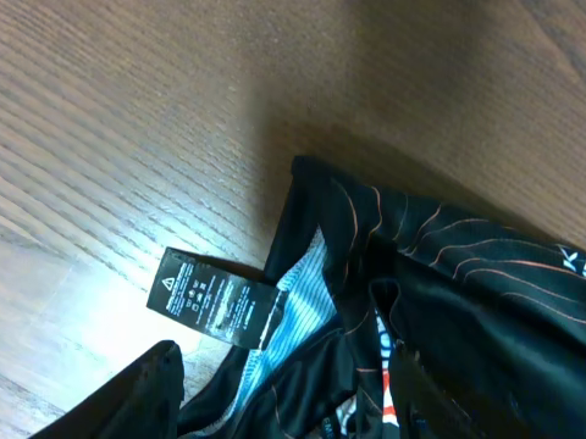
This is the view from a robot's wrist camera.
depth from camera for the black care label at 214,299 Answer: 17.7 centimetres
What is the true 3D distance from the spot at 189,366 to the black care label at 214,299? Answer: 3.6 centimetres
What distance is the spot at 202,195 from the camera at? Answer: 17.3 centimetres
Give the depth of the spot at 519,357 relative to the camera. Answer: 17.9 centimetres
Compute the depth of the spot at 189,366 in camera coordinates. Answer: 18.4 centimetres
